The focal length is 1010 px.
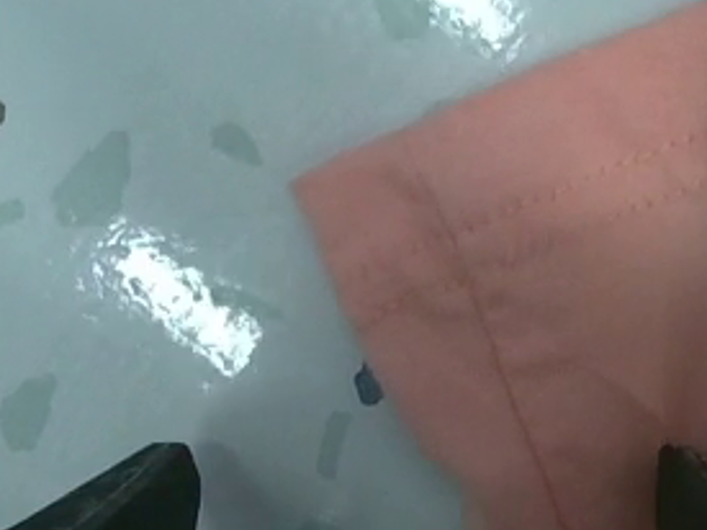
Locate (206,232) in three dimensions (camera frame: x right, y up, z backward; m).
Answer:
(-0.022, 0.005, -0.157)

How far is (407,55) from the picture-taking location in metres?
0.15

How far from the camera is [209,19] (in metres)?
0.15

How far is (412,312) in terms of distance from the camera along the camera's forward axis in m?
0.15

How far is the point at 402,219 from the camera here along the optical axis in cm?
15.1

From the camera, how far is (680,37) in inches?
5.58

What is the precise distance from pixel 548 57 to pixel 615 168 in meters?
0.02

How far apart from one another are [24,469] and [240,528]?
0.04 metres

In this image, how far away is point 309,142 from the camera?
0.15 m

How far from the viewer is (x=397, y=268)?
15.2cm

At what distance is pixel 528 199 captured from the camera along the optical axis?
5.81 inches

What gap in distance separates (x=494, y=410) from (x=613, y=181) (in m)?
0.04

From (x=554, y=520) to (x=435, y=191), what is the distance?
5.4 centimetres

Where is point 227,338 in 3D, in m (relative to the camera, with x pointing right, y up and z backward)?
(-0.019, -0.011, -0.158)

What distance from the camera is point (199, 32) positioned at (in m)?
0.15

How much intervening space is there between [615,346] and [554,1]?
0.05 m

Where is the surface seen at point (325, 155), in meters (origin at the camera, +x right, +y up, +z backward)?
(-0.004, 0.016, -0.152)
